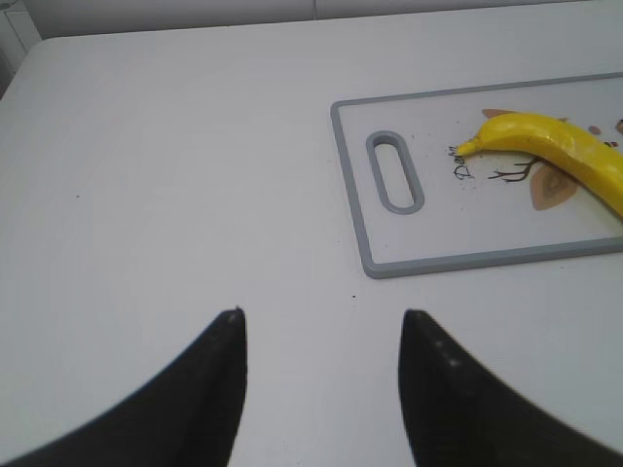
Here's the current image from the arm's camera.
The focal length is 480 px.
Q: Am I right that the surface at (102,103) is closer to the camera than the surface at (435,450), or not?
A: No
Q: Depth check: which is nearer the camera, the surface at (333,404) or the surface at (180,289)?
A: The nearer to the camera, of the surface at (333,404) and the surface at (180,289), is the surface at (333,404).
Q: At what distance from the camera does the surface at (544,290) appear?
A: The distance from the camera to the surface at (544,290) is 38 cm.
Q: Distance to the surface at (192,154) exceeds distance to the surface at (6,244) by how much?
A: The additional distance from the camera to the surface at (192,154), beyond the surface at (6,244), is 6 cm.
